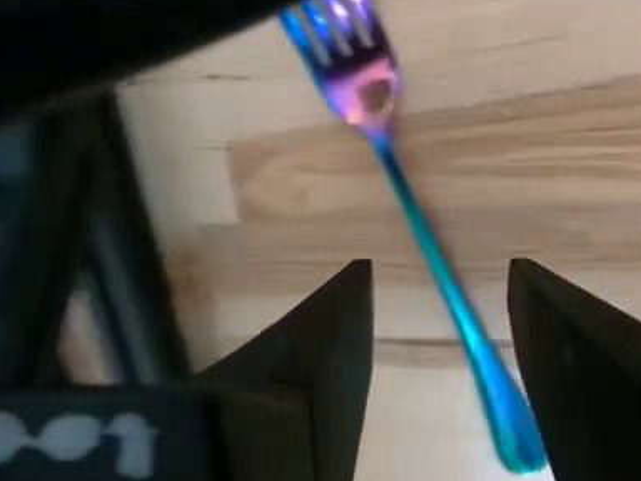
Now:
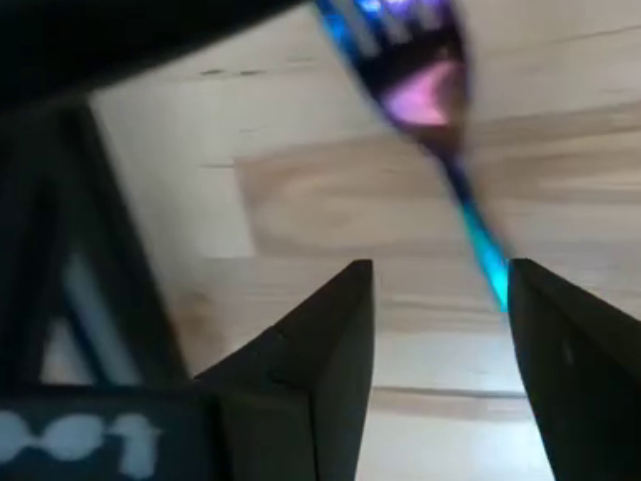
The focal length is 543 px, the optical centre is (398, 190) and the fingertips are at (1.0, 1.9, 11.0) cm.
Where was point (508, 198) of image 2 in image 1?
[429, 174]
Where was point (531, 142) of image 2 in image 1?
[441, 130]
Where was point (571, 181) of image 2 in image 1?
[473, 159]
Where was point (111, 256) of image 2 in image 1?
[125, 223]
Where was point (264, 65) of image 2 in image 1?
[249, 70]
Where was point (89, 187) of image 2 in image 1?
[114, 158]
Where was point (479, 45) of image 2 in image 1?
[400, 59]
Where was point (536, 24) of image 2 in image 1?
[439, 43]
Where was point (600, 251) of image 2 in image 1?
[499, 215]
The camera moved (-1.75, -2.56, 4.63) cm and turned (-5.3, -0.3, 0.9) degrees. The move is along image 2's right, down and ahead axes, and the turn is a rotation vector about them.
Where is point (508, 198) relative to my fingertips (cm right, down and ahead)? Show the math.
Same point in image 1: (429, 174)
Lens distortion: small
With the camera's turn undone = (429, 174) rotated by (5.3, 0.3, -0.9) degrees = (431, 123)
Shift in x = 431 − 508 = -77 px
Pixels from centre = 431 − 398 = 33 px
Depth = (focal length × move right − pixels from centre × move ahead) ÷ shift = (543 × (-1.75) − 33 × 4.63) ÷ (-77) = (-950.25 − 152.79) ÷ (-77) = -1103.04 ÷ (-77) = 14.3 cm
Right of the camera = (x − centre x) × depth ÷ focal length = (508 − 398) × 14.3 ÷ 543 = 2.9 cm
Down from the camera = (y − centre y) × depth ÷ focal length = (198 − 190) × 14.3 ÷ 543 = 0.2 cm
From the fingertips = (right, down, depth) − fingertips = (2.9, 0.2, 14.3) − (1.0, 1.9, 11.0) = (1.9, -1.7, 3.3) cm
Would closing now pinch that exact spot? no
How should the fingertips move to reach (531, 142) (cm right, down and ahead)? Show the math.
Same point in image 1: (441, 130)
Lens distortion: small
With the camera's turn undone = (441, 130) rotated by (5.3, 0.3, -0.9) degrees = (443, 78)
Shift in x = 443 − 531 = -88 px
Pixels from centre = 443 − 398 = 45 px
Depth = (focal length × move right − pixels from centre × move ahead) ÷ shift = (543 × (-1.75) − 45 × 4.63) ÷ (-88) = (-950.25 − 208.35) ÷ (-88) = -1158.6 ÷ (-88) = 13.2 cm
Right of the camera = (x − centre x) × depth ÷ focal length = (531 − 398) × 13.2 ÷ 543 = 3.2 cm
Down from the camera = (y − centre y) × depth ÷ focal length = (142 − 190) × 13.2 ÷ 543 = -1.2 cm
From the fingertips = (right, down, depth) − fingertips = (3.2, -1.2, 13.2) − (1.0, 1.9, 11.0) = (2.2, -3.1, 2.2) cm
Would closing now pinch that exact spot? no
